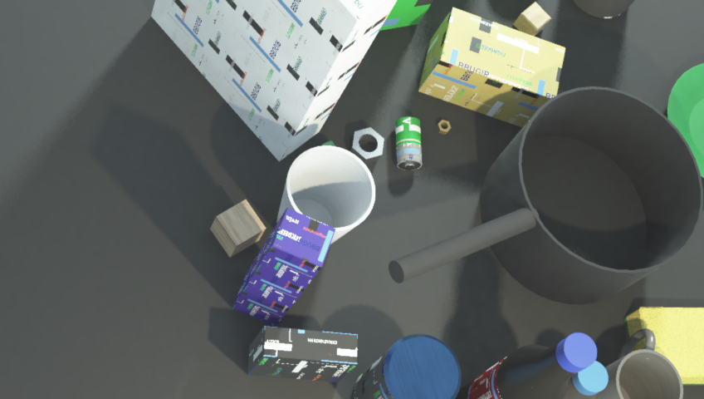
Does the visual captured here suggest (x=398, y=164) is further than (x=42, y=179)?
Yes

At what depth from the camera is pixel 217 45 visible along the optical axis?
4.226ft

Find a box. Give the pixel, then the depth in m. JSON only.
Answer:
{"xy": [284, 267], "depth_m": 1.138}

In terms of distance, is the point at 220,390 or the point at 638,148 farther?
the point at 638,148

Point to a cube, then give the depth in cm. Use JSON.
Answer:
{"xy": [532, 20], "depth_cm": 145.8}

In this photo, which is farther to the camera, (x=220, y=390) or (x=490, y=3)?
(x=490, y=3)

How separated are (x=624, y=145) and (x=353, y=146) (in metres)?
0.300

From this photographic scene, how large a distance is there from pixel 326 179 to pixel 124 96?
222mm

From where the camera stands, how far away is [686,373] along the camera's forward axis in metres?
1.334

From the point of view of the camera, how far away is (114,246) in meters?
1.262

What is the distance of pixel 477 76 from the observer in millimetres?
1362

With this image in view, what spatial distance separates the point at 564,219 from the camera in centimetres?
140.2

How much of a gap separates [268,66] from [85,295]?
27.6 centimetres

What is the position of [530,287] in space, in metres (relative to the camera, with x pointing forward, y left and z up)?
(1.358, -0.184, -0.091)

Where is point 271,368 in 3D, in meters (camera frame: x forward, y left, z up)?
(1.228, 0.076, -0.158)

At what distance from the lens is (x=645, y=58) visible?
4.966 feet

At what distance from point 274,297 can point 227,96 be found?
0.241 meters

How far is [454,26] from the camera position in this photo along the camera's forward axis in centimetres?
136.9

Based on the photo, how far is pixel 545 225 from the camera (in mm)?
1393
